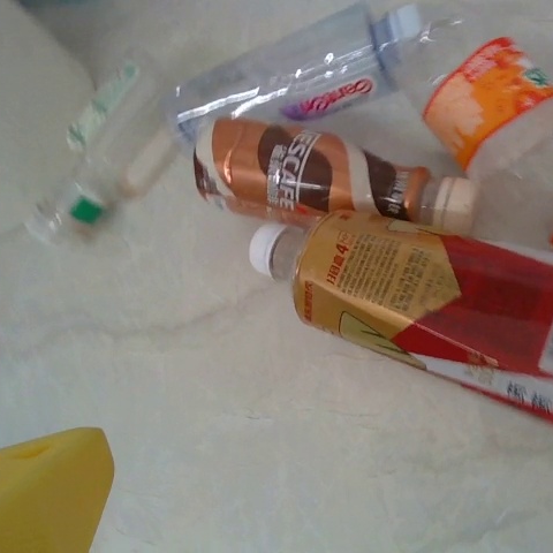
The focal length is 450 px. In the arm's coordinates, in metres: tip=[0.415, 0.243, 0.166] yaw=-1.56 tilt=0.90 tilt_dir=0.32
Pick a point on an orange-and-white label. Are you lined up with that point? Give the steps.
Orange-and-white label: at (487, 103)
Where the gripper would land if lowered straight down: (443, 454)
Error right in the picture ~ 0.045 m
Error up in the picture ~ 0.154 m
Picture right, in the arm's axes = (cos(yaw), sin(yaw)) = (cos(-1.56), sin(-1.56)) = (0.011, -1.000)
Picture up, in the arm's axes = (-sin(yaw), cos(yaw)) = (1.000, 0.011)
Move = error right * picture right + error up * picture up = 0.045 * (0.011, -1.000) + 0.154 * (1.000, 0.011) = (0.154, -0.043) m
Goal = tip + move = (0.415, 0.243) + (0.154, -0.043) = (0.569, 0.200) m
Distance to move = sqrt(0.154**2 + (-0.043)**2) = 0.160 m
Lined up (within 0.02 m)? 0.160 >= 0.02, so no
